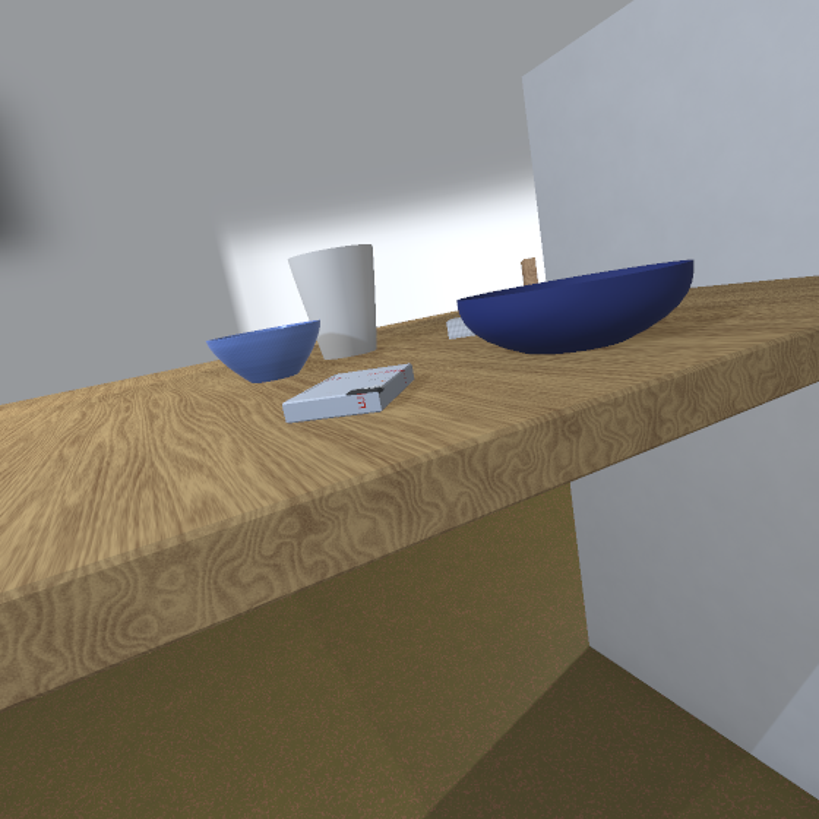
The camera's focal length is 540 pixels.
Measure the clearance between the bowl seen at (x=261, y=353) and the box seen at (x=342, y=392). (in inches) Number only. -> 4.4
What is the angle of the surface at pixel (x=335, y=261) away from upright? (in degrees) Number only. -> 7
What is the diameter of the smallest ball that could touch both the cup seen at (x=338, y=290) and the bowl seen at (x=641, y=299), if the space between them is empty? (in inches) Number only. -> 6.5
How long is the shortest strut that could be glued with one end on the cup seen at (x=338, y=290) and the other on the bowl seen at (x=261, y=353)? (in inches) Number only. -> 1.1
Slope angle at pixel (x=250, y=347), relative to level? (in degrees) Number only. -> 65
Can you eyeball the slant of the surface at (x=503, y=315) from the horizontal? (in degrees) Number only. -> 74
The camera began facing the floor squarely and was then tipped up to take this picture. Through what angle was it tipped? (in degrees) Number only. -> 78
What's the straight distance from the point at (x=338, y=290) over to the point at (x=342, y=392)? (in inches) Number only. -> 11.0
